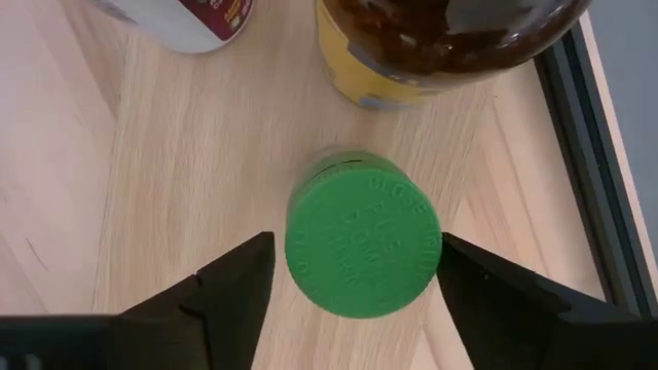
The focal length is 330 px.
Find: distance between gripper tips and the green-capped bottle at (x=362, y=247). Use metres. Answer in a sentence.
The gap from the gripper tips to the green-capped bottle at (x=362, y=247) is around 0.017 metres.
